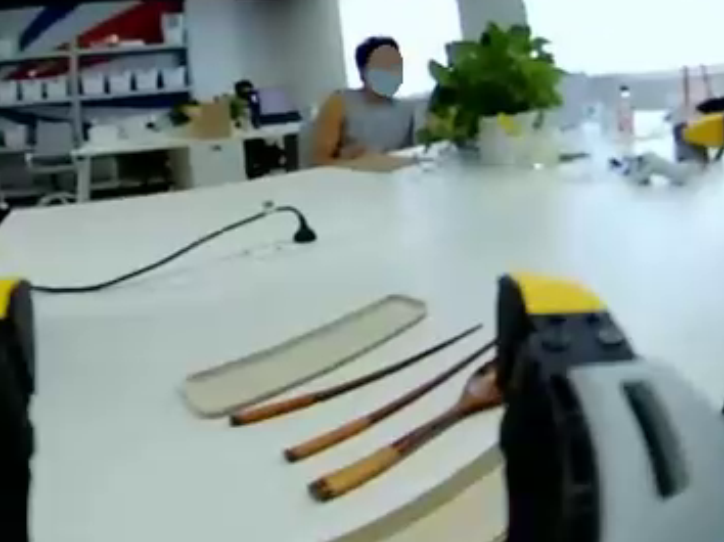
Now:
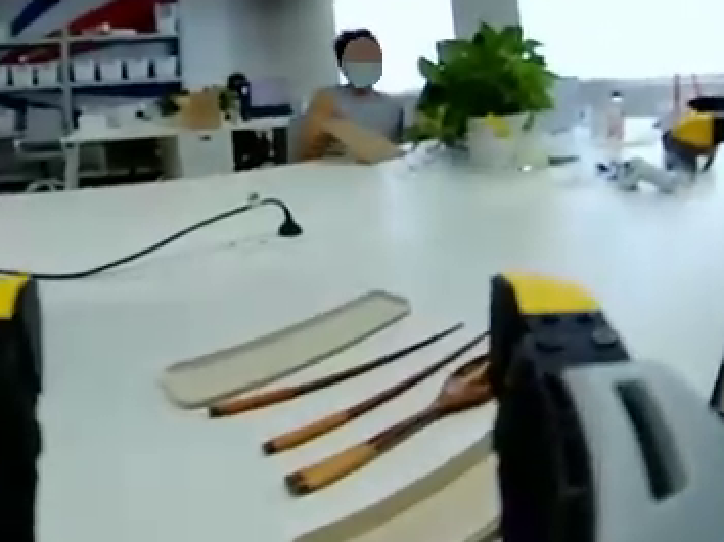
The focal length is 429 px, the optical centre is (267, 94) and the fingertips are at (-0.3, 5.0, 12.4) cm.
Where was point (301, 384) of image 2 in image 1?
[321, 391]
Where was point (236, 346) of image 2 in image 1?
[255, 354]
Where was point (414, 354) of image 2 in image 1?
[433, 357]
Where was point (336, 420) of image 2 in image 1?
[357, 425]
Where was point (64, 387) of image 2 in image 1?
[82, 399]
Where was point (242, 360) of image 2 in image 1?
[261, 368]
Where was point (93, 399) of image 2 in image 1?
[111, 410]
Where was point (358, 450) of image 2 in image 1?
[381, 455]
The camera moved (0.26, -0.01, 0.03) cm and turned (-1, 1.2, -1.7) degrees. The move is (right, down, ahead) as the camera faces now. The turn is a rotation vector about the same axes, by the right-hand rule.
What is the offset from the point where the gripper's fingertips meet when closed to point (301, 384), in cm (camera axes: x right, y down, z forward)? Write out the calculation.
Match in image 1: (321, 391)
Lens distortion: too large to triangulate
Estimated depth ≈ 26.4 cm
Right of the camera ≈ 2.5 cm
Down from the camera ≈ 21.5 cm
From the fingertips = (right, down, depth) - fingertips = (2.5, 21.5, 26.4) - (-0.3, 5.0, 12.4) = (2.8, 16.5, 14.0) cm
If I closed now, would that point be between the fingertips? no
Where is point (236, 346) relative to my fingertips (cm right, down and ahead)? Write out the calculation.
Match in image 1: (255, 354)
Lens distortion: too large to triangulate
Estimated depth ≈ 32.2 cm
Right of the camera ≈ -2.7 cm
Down from the camera ≈ 21.7 cm
From the fingertips = (right, down, depth) - fingertips = (-2.7, 21.7, 32.2) - (-0.3, 5.0, 12.4) = (-2.4, 16.7, 19.8) cm
If I closed now, would that point be between the fingertips? no
